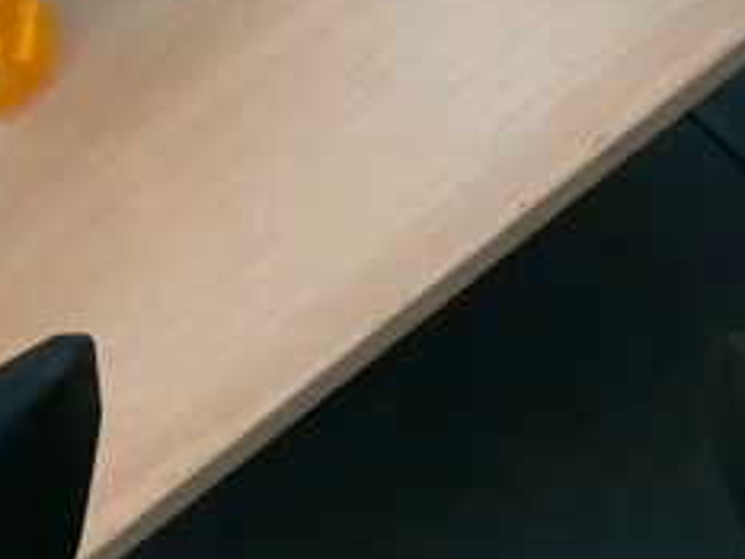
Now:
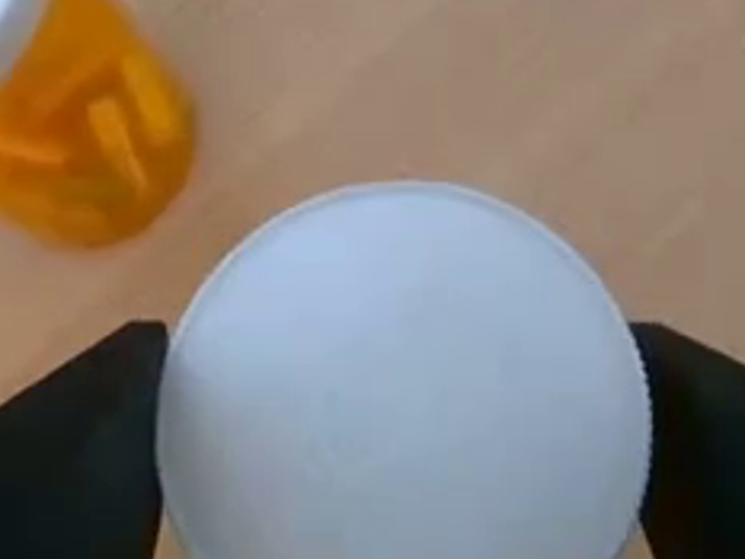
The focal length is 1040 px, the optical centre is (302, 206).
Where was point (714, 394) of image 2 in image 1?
on the gripper
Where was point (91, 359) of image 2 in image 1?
on the gripper
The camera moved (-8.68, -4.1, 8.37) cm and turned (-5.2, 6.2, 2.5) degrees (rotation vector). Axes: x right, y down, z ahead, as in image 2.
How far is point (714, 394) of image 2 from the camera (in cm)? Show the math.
Same point in image 1: it moves with the camera, so can't triangulate
Depth ≈ 8.7 cm
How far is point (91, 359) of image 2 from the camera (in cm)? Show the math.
Same point in image 1: it moves with the camera, so can't triangulate
Depth ≈ 9.6 cm
